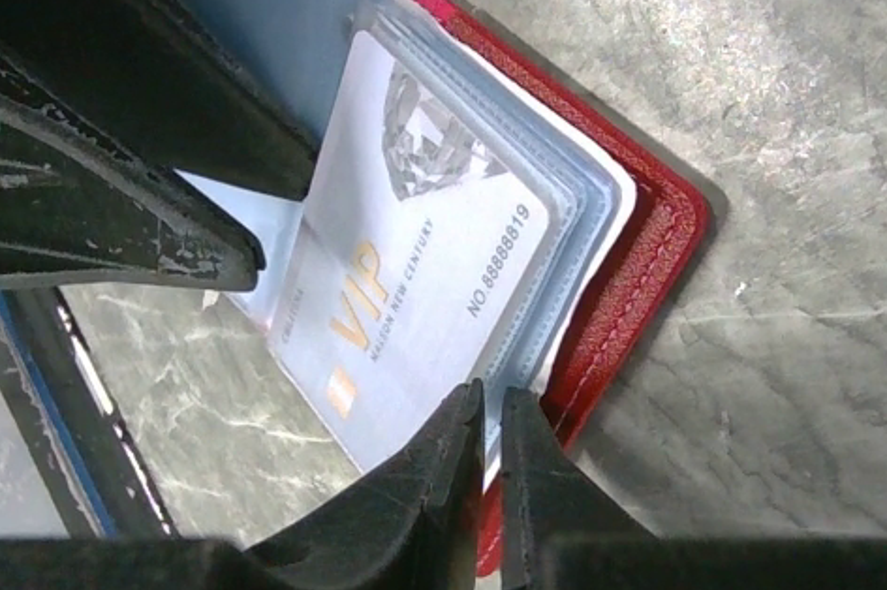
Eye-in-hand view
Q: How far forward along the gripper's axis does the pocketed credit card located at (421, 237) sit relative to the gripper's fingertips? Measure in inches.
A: 1.1
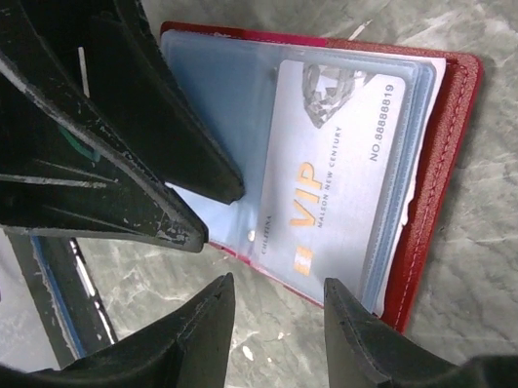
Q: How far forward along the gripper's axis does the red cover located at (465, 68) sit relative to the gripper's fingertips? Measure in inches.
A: 1.6
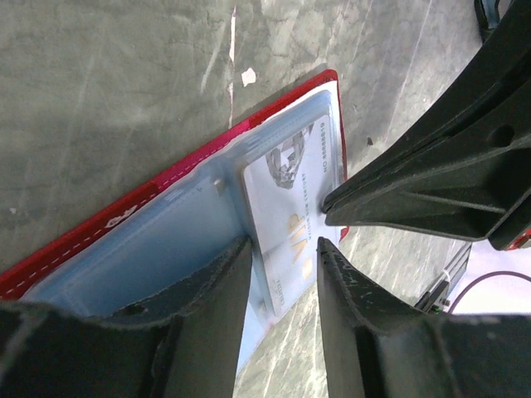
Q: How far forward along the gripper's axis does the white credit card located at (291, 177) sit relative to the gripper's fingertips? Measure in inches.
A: 0.9
